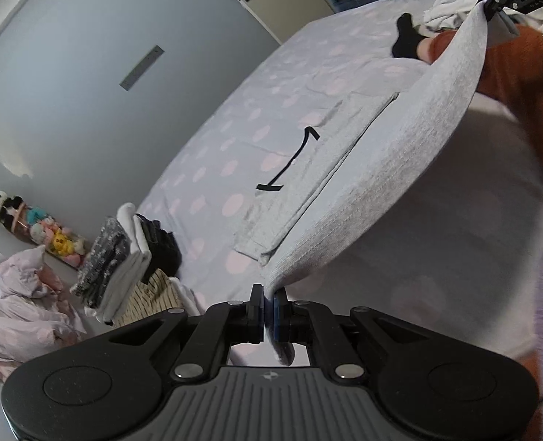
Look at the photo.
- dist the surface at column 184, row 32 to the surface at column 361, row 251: 2133 mm
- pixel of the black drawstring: column 290, row 164
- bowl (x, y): not in frame
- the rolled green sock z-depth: not found
